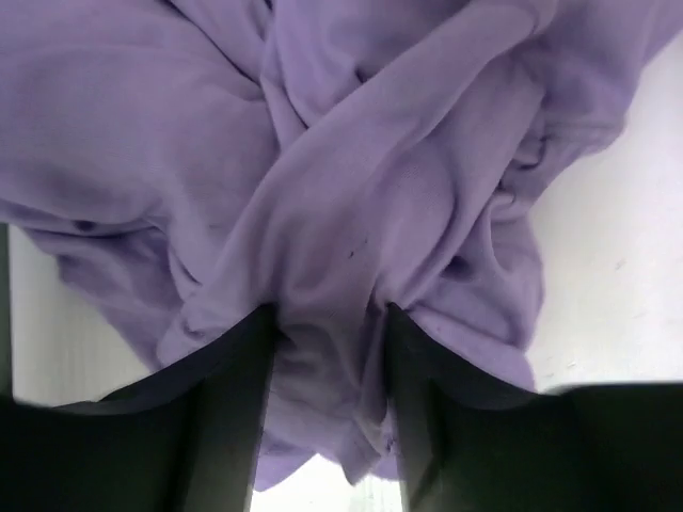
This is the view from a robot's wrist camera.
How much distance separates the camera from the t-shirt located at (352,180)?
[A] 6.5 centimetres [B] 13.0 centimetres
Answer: B
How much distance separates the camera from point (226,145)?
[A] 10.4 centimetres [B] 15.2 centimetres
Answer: B
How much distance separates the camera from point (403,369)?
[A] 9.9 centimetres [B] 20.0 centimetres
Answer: A
